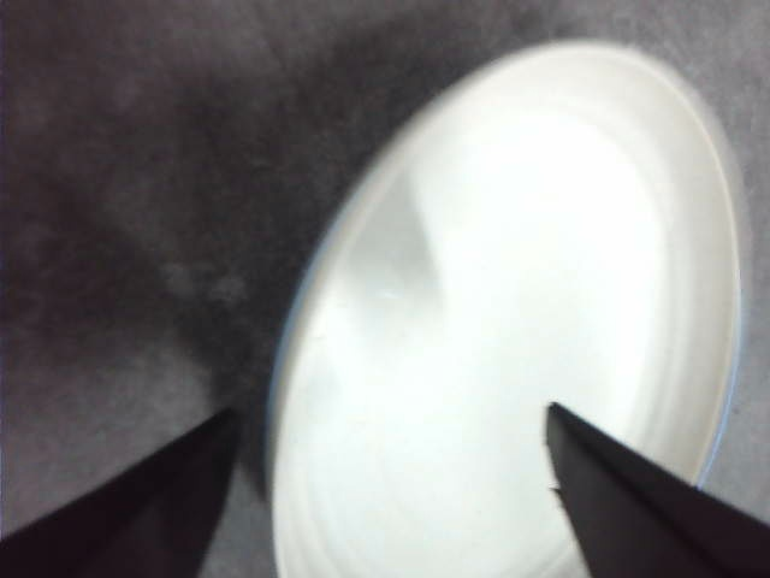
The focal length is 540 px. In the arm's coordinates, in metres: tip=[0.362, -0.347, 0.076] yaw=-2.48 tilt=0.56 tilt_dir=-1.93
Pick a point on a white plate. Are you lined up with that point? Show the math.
White plate: pixel (517, 300)
Spot straight below the gripper: (345, 389)
Offset right in the picture ≈ 0.065 m
Offset up in the picture ≈ 0.020 m
Picture right, in the arm's axes = (cos(yaw), sin(yaw)) = (cos(-2.48), sin(-2.48)) = (-0.789, -0.614)
Picture up, in the arm's axes = (-sin(yaw), cos(yaw)) = (0.614, -0.789)
Move = offset right * picture right + offset up * picture up = 0.065 * (-0.789, -0.614) + 0.020 * (0.614, -0.789) = (-0.039, -0.056) m
Goal = tip + move = (0.362, -0.347) + (-0.039, -0.056) = (0.323, -0.403) m
Length of the move = sqrt((-0.039)^2 + (-0.056)^2) = 0.068 m
Lined up (within 0.02 m)? 0.068 >= 0.02, so no
